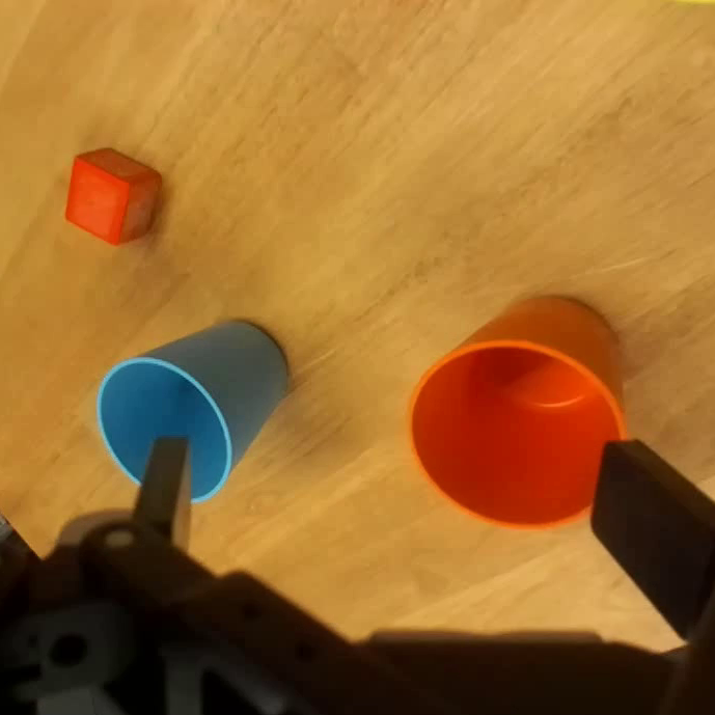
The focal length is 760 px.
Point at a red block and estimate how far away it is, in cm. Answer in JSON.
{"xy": [113, 183], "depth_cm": 38.4}
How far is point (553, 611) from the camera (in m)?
0.393
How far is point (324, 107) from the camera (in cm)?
34.6
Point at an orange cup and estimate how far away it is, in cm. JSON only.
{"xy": [519, 401], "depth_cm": 35.1}
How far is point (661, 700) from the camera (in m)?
0.077
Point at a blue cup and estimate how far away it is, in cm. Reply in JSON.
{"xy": [224, 403], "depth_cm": 34.4}
